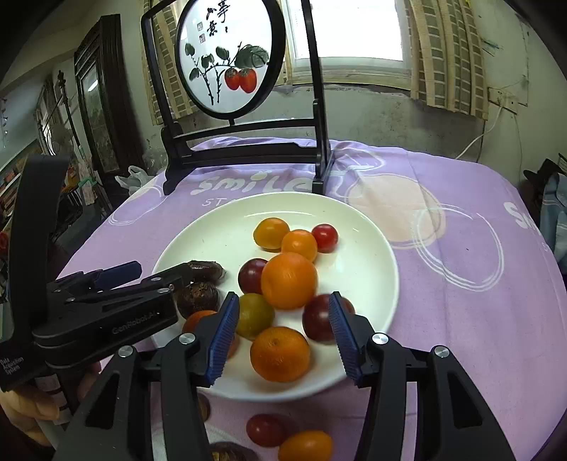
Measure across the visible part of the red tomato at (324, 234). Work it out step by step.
Actual span ≈ 3.2 cm
Edge pixels: (321, 224), (331, 251)
Span in the image = √((331 - 321)² + (251 - 224)²) = 29 px
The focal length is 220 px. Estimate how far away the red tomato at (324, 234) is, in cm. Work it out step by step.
Distance = focal length · actual span / span in the image = 220 · 3.2 / 29 = 24.3 cm
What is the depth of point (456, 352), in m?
0.13
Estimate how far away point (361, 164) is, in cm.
38.3
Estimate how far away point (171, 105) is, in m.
0.83
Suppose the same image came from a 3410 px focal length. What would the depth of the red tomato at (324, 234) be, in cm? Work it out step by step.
Distance = focal length · actual span / span in the image = 3410 · 3.2 / 29 = 376.3 cm
